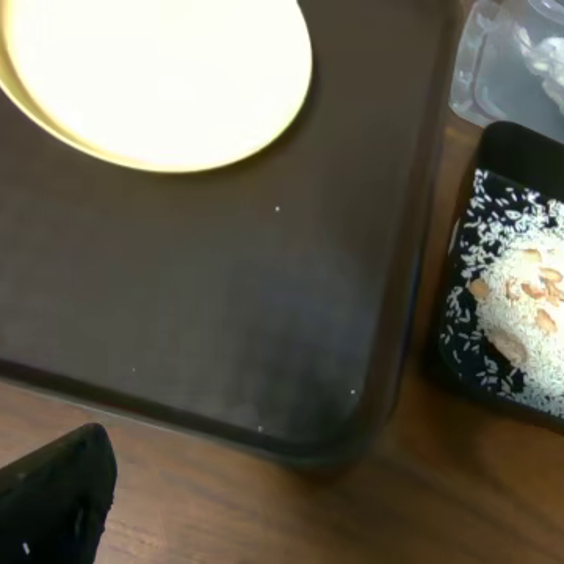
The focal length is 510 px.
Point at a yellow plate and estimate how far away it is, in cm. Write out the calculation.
Pixel: (162, 83)
Opposite edges: (0, 86), (307, 86)
Size in the image = 307 - 0 = 307 px
True size ≈ 18.1 cm
Depth = focal length * true size / size in the image = 510 * 18.1 / 307 = 30.1 cm
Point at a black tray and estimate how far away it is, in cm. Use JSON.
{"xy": [190, 298], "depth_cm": 27.4}
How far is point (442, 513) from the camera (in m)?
0.27
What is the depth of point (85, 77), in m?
0.31
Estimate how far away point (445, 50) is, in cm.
40.6
